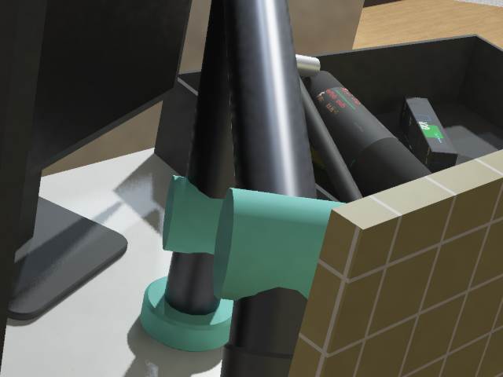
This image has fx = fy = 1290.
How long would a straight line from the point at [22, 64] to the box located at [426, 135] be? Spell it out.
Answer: One hundred fourteen centimetres
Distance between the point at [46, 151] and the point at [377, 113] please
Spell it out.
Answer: Seventy-one centimetres
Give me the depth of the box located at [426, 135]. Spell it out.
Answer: One hundred eighty-four centimetres
